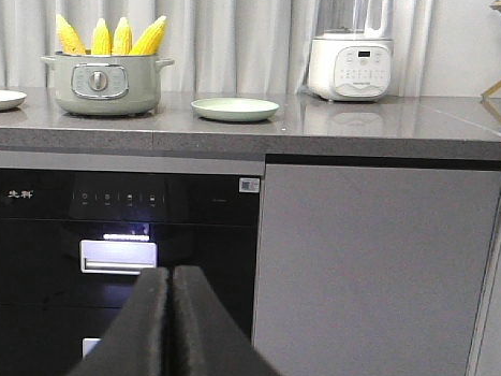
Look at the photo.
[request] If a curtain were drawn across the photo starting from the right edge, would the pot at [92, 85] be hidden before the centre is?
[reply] No.
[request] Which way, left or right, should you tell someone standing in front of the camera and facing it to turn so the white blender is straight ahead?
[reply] Left.
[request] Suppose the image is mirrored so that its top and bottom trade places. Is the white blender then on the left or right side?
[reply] Right.
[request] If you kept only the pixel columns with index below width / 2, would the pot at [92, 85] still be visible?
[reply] Yes.
